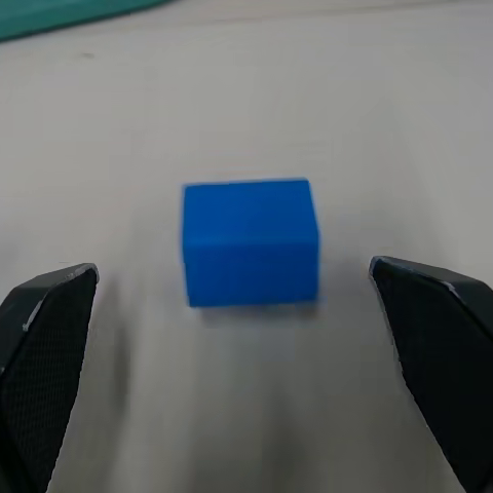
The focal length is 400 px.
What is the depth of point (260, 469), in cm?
8.4
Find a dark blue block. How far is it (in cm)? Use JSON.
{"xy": [249, 256], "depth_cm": 8.8}
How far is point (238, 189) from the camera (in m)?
0.096
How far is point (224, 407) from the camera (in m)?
0.092
